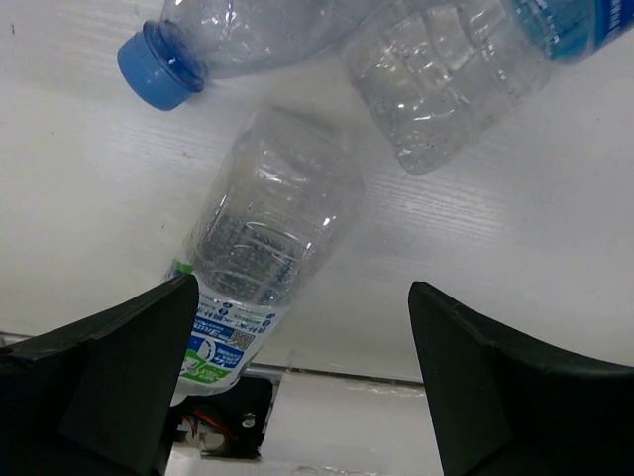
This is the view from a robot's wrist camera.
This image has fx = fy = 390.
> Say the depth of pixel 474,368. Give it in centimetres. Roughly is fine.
It's about 9 cm away.
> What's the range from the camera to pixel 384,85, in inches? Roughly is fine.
About 8 in from the camera.
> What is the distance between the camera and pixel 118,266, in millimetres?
Approximately 248 mm.
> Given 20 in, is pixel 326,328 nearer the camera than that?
yes
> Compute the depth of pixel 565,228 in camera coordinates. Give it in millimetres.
Somewhere near 249 mm.
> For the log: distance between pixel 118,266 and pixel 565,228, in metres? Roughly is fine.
Approximately 0.29 m.
